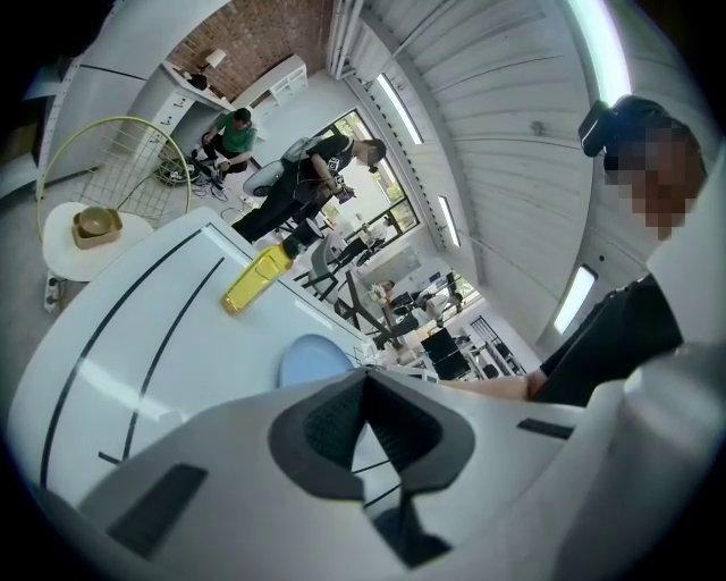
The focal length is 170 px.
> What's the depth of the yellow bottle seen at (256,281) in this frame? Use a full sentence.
Relative to the camera, the yellow bottle seen at (256,281) sits at a depth of 0.233 m.
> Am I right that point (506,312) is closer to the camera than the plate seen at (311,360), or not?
No.
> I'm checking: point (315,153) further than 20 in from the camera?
Yes.
